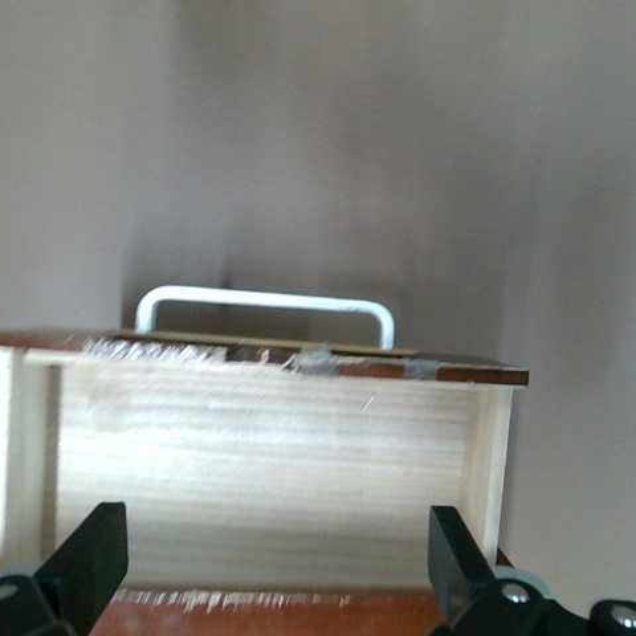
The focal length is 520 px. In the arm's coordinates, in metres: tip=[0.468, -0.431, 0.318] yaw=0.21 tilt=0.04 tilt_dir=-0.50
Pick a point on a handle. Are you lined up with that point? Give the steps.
Handle: at (146, 317)
Going straight down, the gripper lands at: (287, 377)
Error right in the picture ≈ -0.119 m
Error up in the picture ≈ 0.040 m
Picture right, in the arm's axes = (cos(yaw), sin(yaw)) = (cos(0.21), sin(0.21)) = (0.978, 0.208)
Picture up, in the arm's axes = (-sin(yaw), cos(yaw)) = (-0.208, 0.978)
Move = error right × picture right + error up × picture up = -0.119 × (0.978, 0.208) + 0.040 × (-0.208, 0.978) = (-0.125, 0.014) m
Target = tip + move = (0.468, -0.431) + (-0.125, 0.014) = (0.343, -0.417) m
Distance to move = √((-0.125)² + 0.014²) = 0.126 m
Lined up (within 0.02 m)? 0.126 ≥ 0.02, so no
